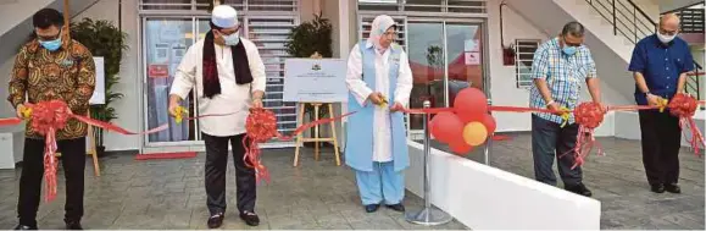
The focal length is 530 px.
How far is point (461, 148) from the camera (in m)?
2.894
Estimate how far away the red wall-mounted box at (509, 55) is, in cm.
802.3
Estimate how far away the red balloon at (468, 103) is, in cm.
283.0
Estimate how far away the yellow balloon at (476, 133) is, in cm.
281.8
